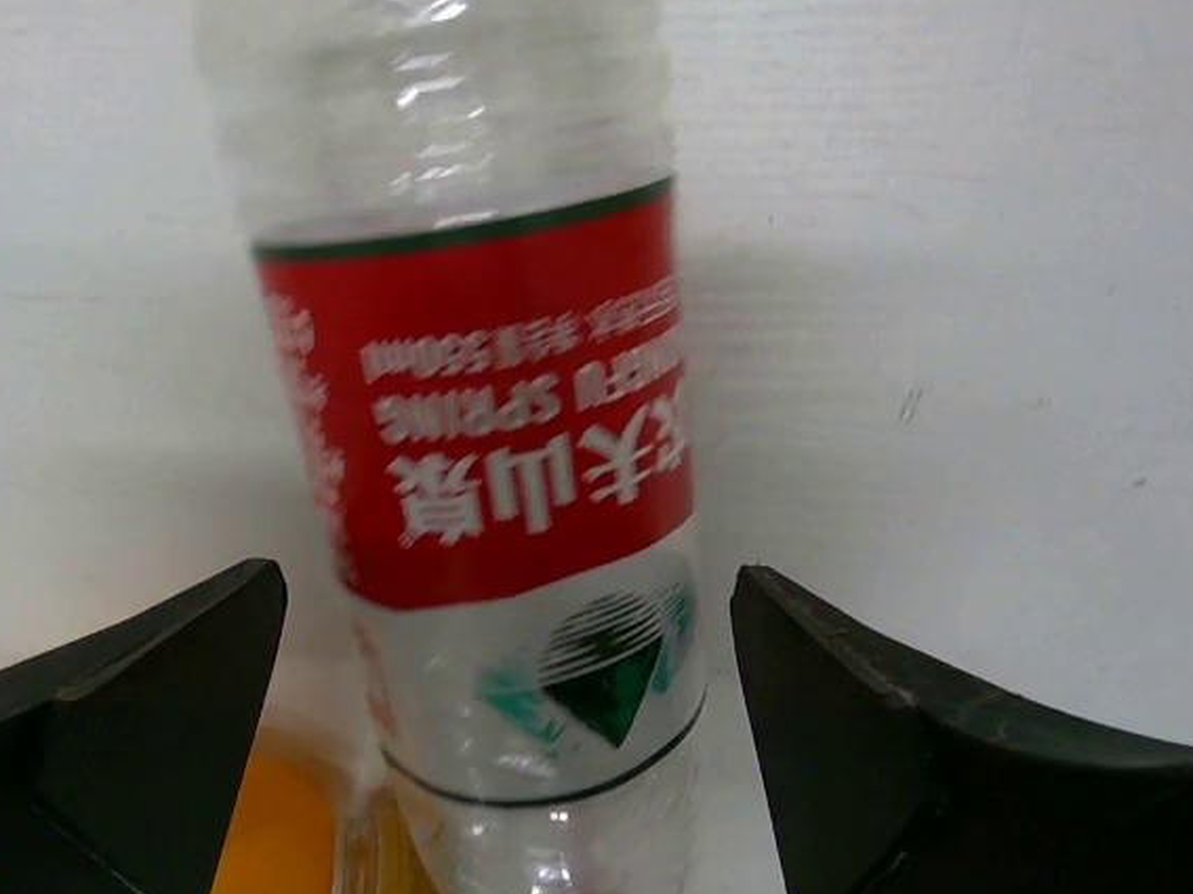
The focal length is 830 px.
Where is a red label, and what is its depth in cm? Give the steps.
Location: (487, 375)
Edges: (464, 230), (523, 590)
Size in pixels = √((523 − 464)² + (590 − 230)²) = 365 px
True size ≈ 4.8 cm
Distance = focal length × true size ÷ size in pixels = 830 × 4.8 ÷ 365 = 10.9 cm
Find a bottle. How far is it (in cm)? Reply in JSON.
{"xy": [449, 144], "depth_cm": 14.5}
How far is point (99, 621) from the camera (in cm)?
19.5
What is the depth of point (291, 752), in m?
0.209
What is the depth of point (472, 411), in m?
0.105
